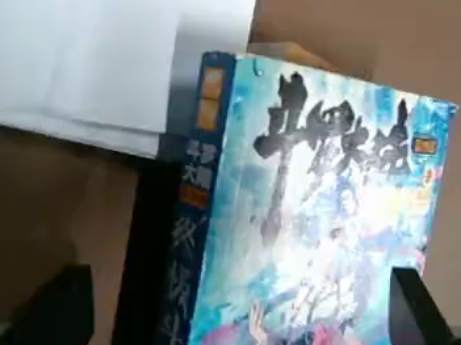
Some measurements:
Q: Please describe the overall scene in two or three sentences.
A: A thick book with a pale blue, painterly cover and a dark blue spine lies on a brown surface, with large black Chinese characters across its front. White, paper-like material is visible in the upper left. Dark gripper fingers appear at the lower left and lower right edges of the view.
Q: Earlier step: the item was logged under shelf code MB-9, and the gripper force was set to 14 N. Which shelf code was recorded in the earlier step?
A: MB-9
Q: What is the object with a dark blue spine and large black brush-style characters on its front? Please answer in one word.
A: Book
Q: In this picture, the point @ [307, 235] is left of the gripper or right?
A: Right
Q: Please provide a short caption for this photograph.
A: Colourful item with Chinese lettering
